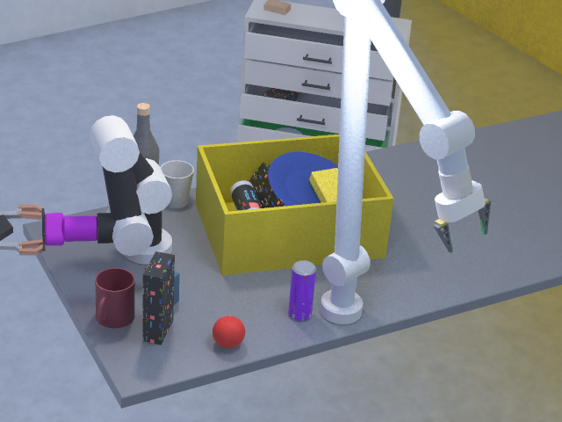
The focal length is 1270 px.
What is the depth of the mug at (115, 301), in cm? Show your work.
Real span ≈ 12.8 cm
Endpoints: (115, 268), (115, 327)
Apparent span = 327 − 268 = 59 px
Depth = focal length × real span / apparent span = 1270 × 12.8 / 59 = 275.5 cm
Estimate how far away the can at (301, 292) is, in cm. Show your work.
Real span ≈ 14.0 cm
Endpoints: (299, 321), (304, 260)
Apparent span = √((304 − 299)² + (321 − 260)²) = 61 px
Depth = focal length × real span / apparent span = 1270 × 14.0 / 61 = 291.5 cm
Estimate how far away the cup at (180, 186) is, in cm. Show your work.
Real span ≈ 11.8 cm
Endpoints: (175, 160), (184, 206)
Apparent span = √((184 − 175)² + (206 − 160)²) = 47 px
Depth = focal length × real span / apparent span = 1270 × 11.8 / 47 = 318.9 cm
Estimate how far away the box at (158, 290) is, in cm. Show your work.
Real span ≈ 19.8 cm
Endpoints: (157, 344), (159, 252)
Apparent span = √((159 − 157)² + (344 − 252)²) = 92 px
Depth = focal length × real span / apparent span = 1270 × 19.8 / 92 = 273.3 cm
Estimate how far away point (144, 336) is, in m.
2.702
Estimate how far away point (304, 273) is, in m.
2.727
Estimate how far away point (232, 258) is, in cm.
290.2
